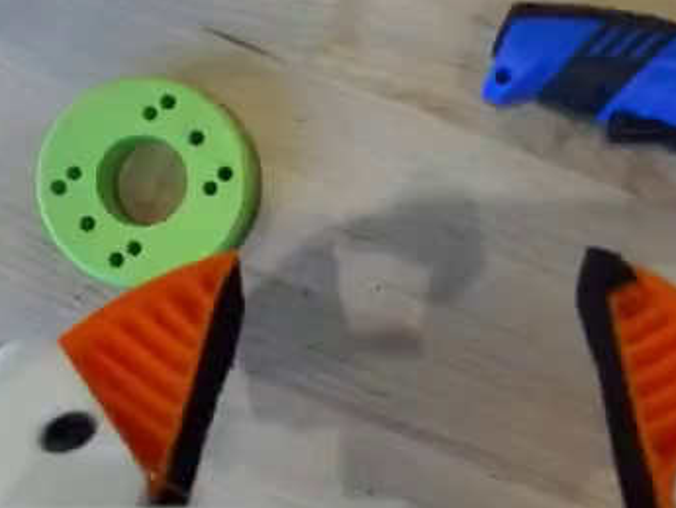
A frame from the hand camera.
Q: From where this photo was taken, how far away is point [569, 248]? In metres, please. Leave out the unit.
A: 0.311
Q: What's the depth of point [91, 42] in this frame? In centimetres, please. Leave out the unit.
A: 32.6
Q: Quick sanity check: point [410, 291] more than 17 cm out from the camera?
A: Yes.
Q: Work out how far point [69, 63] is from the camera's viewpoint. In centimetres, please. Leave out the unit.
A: 32.6
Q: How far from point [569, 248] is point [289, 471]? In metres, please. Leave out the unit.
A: 0.158
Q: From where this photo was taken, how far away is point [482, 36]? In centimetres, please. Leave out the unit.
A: 31.4
